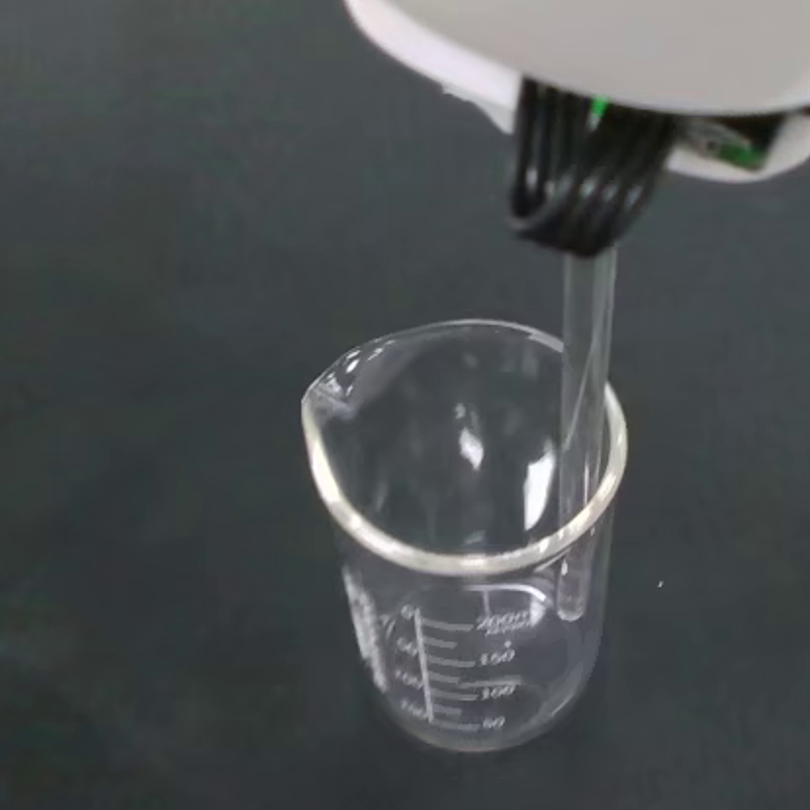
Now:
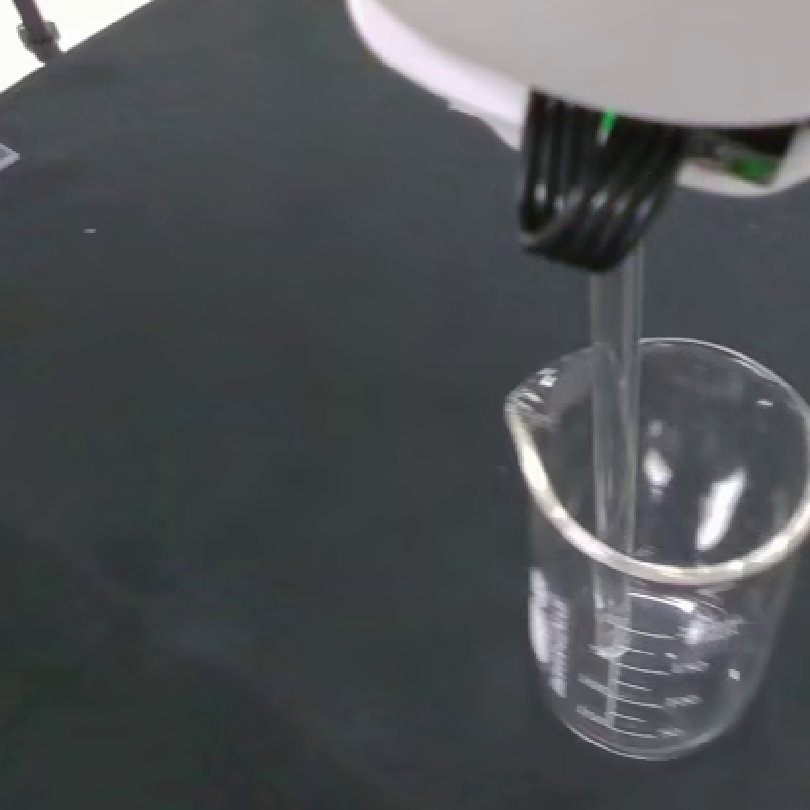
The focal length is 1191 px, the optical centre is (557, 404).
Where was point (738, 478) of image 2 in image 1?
[549, 457]
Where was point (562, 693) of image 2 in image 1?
[384, 688]
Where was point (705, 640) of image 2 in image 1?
[511, 628]
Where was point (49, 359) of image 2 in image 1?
out of view
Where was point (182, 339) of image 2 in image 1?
[8, 330]
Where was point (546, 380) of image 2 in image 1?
[351, 365]
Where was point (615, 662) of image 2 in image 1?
[422, 656]
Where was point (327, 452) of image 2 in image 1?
[157, 445]
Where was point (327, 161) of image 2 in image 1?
[172, 141]
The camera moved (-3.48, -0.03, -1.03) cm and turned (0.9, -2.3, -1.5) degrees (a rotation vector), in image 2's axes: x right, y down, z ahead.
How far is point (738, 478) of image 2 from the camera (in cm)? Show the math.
Same point in image 1: (549, 457)
Lens distortion: small
Corrected for the turn = (549, 457) rotated by (-0.9, 2.3, 1.5) degrees = (595, 476)
Shift in x = 595 − 738 = -143 px
Pixels from centre = 595 − 557 = 38 px
Depth = (focal length × move right − pixels from centre × move ahead) ÷ shift = (1191 × (-3.48) − 38 × (-1.03)) ÷ (-143) = (-4144.68 − (-39.14)) ÷ (-143) = -4105.54 ÷ (-143) = 28.7 cm
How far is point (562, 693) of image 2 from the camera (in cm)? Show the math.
Same point in image 1: (384, 688)
Lens distortion: small
Corrected for the turn = (384, 688) rotated by (-0.9, 2.3, 1.5) degrees = (424, 702)
Shift in x = 424 − 562 = -138 px
Pixels from centre = 424 − 557 = -133 px
Depth = (focal length × move right − pixels from centre × move ahead) ÷ shift = (1191 × (-3.48) − (-133) × (-1.03)) ÷ (-138) = (-4144.68 − 136.99) ÷ (-138) = -4281.67 ÷ (-138) = 31.0 cm
